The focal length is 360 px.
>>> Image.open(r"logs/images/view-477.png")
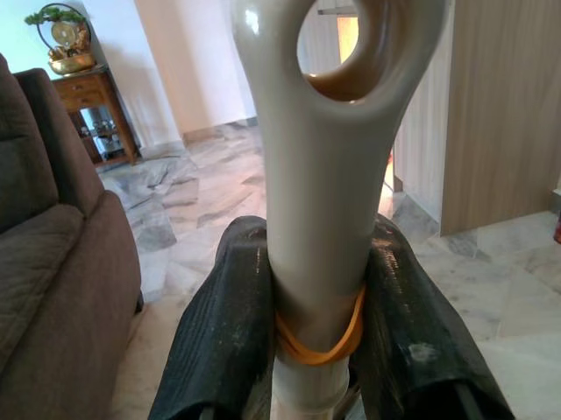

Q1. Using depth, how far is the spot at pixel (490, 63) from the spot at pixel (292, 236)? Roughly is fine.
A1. 119 cm

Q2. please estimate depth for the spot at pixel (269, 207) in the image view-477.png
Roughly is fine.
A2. 6 cm

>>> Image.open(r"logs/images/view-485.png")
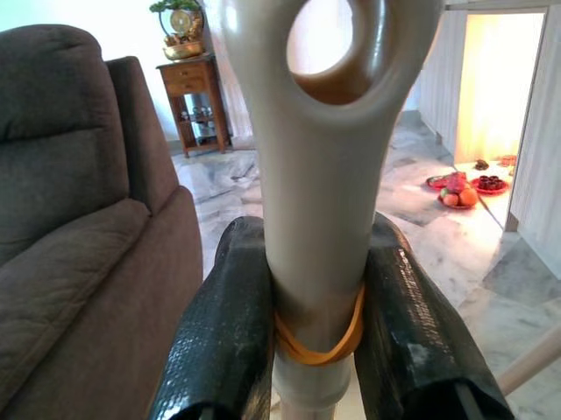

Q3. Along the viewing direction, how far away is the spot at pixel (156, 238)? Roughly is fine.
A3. 87 cm

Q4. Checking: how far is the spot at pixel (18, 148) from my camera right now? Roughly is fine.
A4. 81 cm

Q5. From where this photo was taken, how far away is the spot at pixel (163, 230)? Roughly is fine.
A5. 91 cm

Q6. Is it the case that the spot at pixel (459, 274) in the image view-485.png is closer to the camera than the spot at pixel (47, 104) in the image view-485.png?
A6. nope

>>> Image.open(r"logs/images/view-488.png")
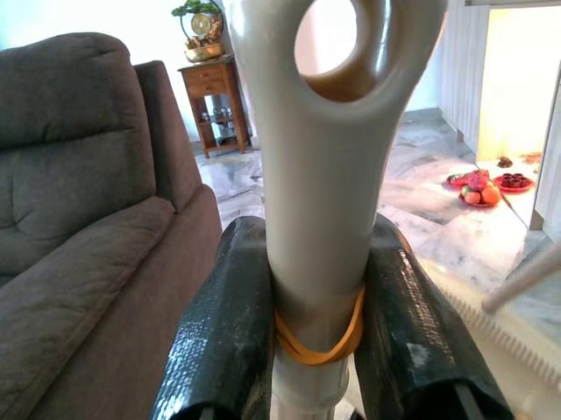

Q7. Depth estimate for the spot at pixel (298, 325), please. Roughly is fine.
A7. 7 cm

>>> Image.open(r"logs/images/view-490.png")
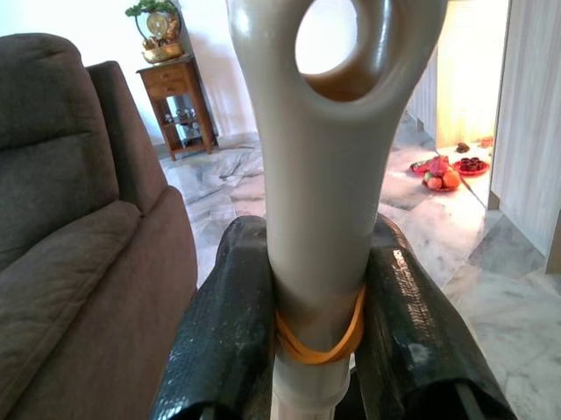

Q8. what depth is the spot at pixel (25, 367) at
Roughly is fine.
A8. 50 cm

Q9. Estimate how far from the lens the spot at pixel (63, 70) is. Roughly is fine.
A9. 81 cm

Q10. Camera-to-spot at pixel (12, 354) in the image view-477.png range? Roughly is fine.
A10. 57 cm

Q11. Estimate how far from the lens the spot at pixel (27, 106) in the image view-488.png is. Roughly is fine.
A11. 83 cm

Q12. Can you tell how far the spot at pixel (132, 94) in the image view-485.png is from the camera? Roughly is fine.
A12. 89 cm

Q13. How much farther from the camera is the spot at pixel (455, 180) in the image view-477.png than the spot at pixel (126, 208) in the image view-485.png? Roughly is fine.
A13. 37 cm

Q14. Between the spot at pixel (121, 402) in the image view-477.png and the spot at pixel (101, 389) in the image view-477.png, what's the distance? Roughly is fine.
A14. 15 cm

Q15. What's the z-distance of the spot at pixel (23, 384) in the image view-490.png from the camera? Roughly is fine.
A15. 49 cm

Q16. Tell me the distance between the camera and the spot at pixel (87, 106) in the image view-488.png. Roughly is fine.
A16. 82 cm

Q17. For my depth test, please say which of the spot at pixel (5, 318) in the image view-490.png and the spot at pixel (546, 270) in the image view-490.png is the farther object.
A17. the spot at pixel (546, 270) in the image view-490.png

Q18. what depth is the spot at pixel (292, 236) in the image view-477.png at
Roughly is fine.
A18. 6 cm

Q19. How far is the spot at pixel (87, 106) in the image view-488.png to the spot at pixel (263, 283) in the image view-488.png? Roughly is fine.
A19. 92 cm

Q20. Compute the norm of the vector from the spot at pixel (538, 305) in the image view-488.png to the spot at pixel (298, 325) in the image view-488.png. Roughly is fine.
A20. 126 cm

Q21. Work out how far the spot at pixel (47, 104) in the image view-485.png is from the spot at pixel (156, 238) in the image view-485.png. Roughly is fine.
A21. 38 cm

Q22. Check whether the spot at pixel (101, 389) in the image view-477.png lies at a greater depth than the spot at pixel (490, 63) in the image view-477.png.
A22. nope

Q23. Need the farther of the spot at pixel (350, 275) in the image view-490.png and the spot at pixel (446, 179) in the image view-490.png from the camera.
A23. the spot at pixel (446, 179) in the image view-490.png

